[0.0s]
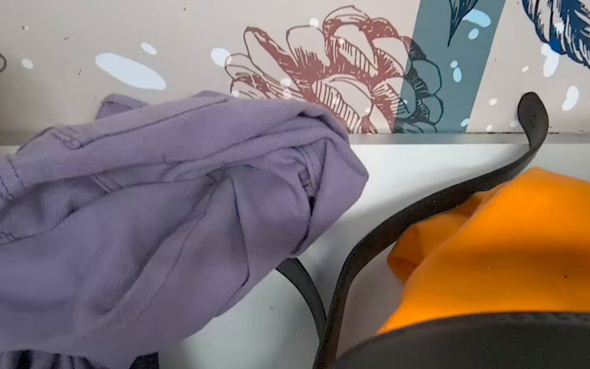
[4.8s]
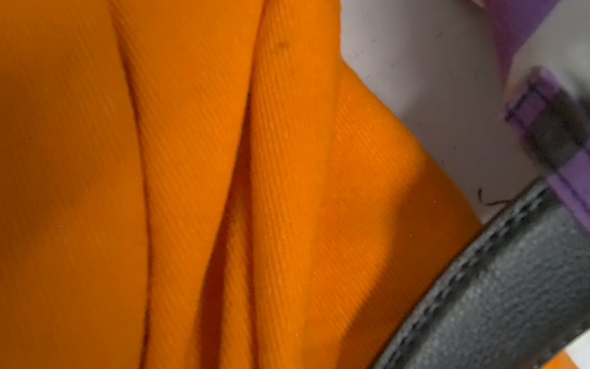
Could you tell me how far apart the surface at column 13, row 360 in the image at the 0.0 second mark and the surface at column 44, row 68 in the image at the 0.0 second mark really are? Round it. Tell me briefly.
Approximately 30 centimetres.
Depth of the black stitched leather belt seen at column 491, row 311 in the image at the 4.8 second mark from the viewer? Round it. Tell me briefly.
It's 8 centimetres away.
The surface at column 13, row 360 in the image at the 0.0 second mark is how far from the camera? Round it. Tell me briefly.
I'd say 23 centimetres.
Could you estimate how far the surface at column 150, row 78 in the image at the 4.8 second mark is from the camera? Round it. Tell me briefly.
Around 9 centimetres.
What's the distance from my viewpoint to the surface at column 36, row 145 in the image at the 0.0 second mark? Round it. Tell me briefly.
Looks like 24 centimetres.
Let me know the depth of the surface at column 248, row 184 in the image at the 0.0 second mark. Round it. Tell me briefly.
It's roughly 31 centimetres from the lens.
